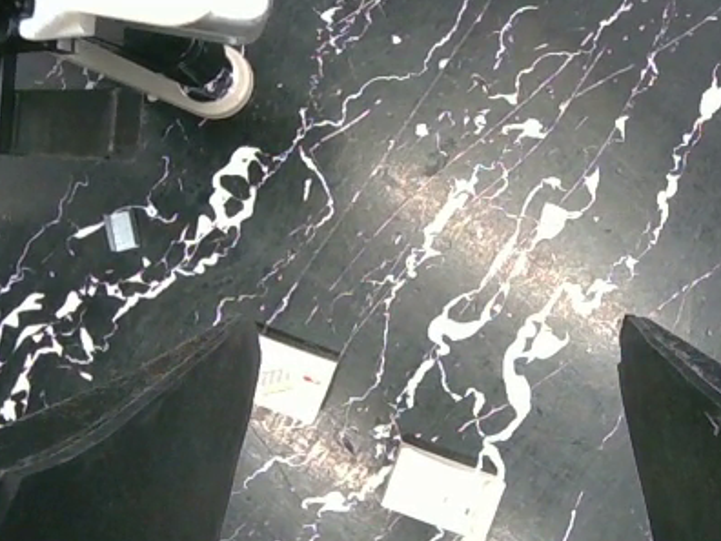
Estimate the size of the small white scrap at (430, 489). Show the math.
Actual span: about 5.3 cm
Endpoints: (391, 475), (496, 513)
Span in pixels = sqrt((496 - 391)^2 + (513 - 475)^2) = 112 px
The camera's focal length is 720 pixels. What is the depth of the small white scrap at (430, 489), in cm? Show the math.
Distance from the camera = focal length * actual span / span in pixels = 720 * 5.3 / 112 = 34.1 cm
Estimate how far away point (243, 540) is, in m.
0.346
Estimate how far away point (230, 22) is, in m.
0.172
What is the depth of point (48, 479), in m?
0.071
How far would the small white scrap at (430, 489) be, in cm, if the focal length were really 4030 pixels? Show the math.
Distance from the camera = focal length * actual span / span in pixels = 4030 * 5.3 / 112 = 190.7 cm
